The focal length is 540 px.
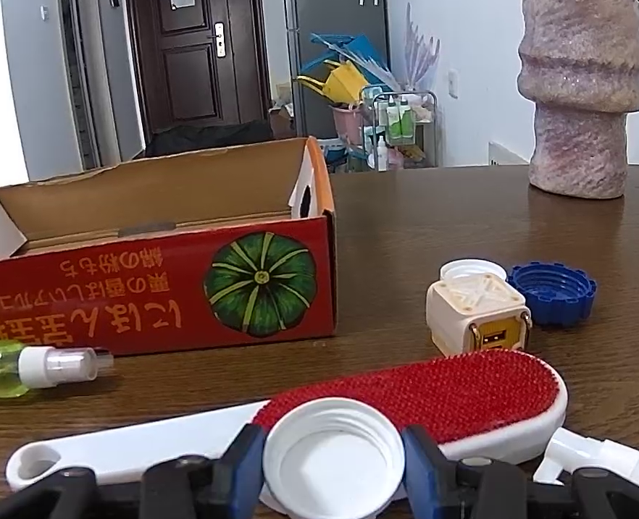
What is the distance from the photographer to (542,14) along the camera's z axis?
0.445m

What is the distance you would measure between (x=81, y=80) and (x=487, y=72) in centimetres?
299.9

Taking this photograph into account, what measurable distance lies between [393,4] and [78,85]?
7.200 feet

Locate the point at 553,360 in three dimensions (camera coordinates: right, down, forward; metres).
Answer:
(0.120, 0.050, 0.255)

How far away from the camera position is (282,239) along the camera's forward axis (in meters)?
0.268

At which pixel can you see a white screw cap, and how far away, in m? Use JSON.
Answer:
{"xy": [333, 465], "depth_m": 0.131}

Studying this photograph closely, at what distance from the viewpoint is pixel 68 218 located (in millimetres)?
482

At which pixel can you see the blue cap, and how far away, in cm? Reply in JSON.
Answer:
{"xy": [554, 291], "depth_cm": 28.8}

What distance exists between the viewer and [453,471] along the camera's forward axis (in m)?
0.097

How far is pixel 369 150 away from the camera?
2197mm

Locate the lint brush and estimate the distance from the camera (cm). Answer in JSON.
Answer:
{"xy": [427, 403], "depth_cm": 19.2}

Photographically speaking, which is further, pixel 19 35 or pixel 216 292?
pixel 19 35

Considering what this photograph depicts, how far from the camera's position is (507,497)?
7.7 centimetres

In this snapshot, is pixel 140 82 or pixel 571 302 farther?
pixel 140 82

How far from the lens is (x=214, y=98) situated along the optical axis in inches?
178.48

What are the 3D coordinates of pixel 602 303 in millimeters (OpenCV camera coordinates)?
(176, 25, 303)

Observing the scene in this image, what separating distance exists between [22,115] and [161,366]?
278.1 centimetres

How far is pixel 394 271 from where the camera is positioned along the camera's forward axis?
36.7 centimetres

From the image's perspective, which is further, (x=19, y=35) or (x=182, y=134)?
(x=19, y=35)

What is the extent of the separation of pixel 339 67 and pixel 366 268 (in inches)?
92.72
